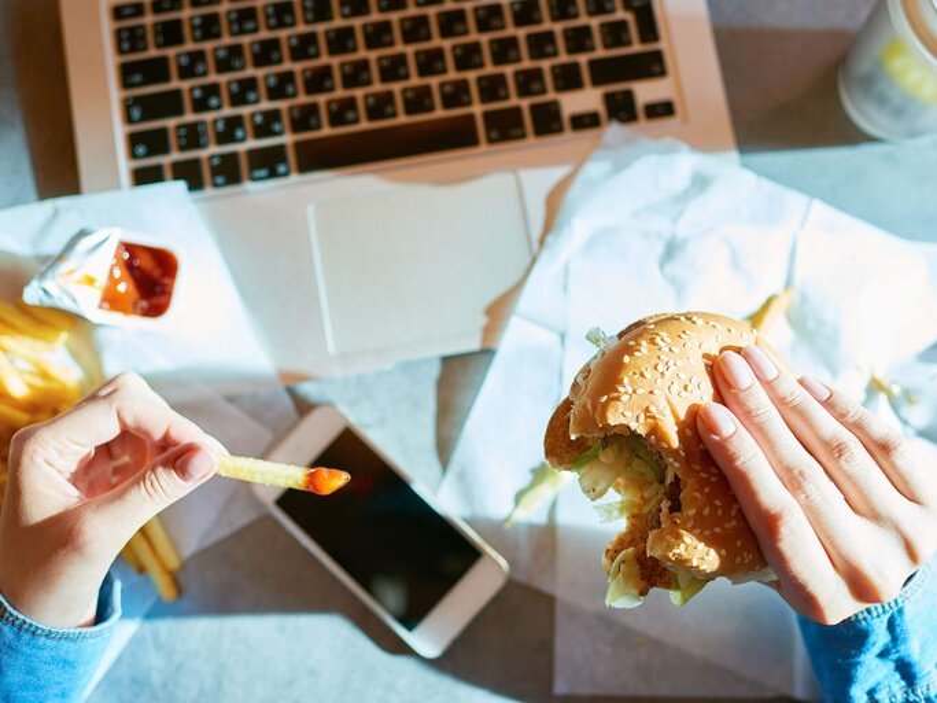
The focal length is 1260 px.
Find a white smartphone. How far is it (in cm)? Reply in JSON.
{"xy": [384, 536], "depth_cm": 61.1}
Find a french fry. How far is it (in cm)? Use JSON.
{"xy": [281, 474], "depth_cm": 48.0}
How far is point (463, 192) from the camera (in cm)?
60.8
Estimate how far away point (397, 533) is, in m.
0.61
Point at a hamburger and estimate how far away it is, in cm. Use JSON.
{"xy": [657, 456], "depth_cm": 51.7}
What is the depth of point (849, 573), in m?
0.50
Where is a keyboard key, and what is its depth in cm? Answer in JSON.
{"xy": [387, 143], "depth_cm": 60.7}
